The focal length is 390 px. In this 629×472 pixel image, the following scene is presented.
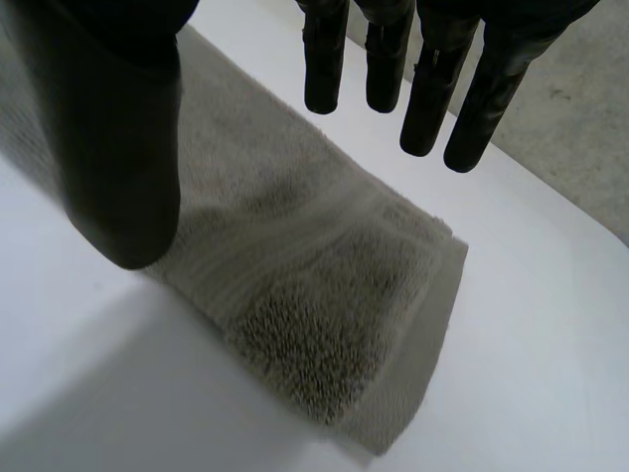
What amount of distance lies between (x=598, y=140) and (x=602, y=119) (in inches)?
1.16

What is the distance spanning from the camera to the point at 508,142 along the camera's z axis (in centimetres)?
61.4

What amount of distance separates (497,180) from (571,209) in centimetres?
16.7

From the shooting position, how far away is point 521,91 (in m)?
0.578

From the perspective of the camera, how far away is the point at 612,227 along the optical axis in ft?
1.946

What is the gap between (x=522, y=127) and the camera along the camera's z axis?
0.597 m

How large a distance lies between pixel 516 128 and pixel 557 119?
0.182ft

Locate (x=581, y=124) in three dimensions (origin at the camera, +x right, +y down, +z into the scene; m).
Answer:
(0.385, -0.161, 0.560)

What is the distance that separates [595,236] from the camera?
53.7 centimetres

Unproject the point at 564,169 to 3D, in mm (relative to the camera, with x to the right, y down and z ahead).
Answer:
(382, -102, 593)

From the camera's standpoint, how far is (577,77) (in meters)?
0.539

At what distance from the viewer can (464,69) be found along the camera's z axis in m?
0.597

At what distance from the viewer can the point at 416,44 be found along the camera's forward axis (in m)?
0.616

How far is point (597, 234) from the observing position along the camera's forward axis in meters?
0.551

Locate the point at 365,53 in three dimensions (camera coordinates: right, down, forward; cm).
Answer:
(8.3, -30.0, 63.8)

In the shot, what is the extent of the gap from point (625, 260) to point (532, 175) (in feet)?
0.560

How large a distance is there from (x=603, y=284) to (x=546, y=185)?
224 mm

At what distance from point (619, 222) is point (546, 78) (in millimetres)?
245
